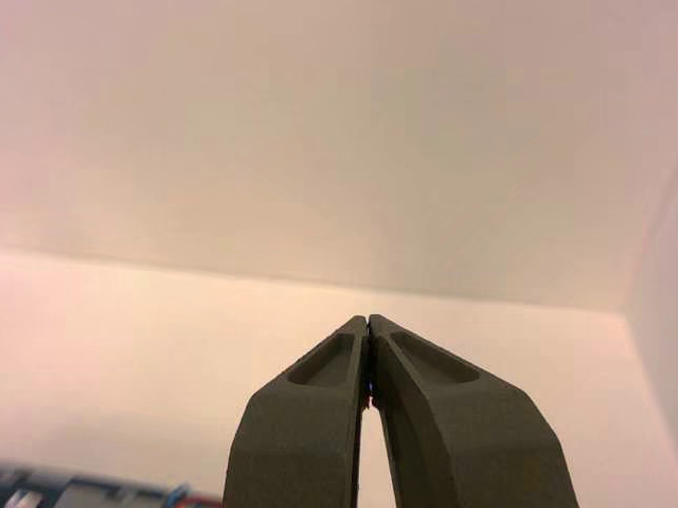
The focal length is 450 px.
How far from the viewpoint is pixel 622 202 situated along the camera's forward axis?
53.9 centimetres

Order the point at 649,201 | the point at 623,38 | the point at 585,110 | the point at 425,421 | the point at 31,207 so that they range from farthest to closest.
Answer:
the point at 31,207
the point at 649,201
the point at 585,110
the point at 623,38
the point at 425,421

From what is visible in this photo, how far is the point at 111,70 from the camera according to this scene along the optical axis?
0.57 meters

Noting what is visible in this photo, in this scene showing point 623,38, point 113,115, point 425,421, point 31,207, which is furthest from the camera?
point 31,207

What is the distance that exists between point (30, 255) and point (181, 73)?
1.503 feet

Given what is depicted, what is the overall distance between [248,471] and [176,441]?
0.49 m

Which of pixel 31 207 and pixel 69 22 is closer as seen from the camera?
pixel 69 22

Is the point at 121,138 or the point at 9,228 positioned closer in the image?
the point at 121,138

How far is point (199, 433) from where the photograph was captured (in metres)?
0.50

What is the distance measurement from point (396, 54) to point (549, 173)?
22.9 centimetres

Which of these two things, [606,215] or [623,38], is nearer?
[623,38]

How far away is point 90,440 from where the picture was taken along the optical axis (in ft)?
1.64

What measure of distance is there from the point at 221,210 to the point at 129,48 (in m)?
0.23

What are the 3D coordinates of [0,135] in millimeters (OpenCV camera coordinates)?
(-505, -177, 670)

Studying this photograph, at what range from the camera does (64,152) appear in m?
0.66

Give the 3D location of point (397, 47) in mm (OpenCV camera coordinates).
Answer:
(65, -228, 490)

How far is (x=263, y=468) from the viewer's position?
69 mm

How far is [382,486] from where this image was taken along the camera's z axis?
45.1cm

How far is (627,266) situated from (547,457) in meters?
0.62

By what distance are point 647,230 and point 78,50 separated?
2.459ft

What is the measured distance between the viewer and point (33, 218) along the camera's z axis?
748 mm

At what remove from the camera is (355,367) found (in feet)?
0.32

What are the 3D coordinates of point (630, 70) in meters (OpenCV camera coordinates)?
(0.303, -0.191, 0.459)
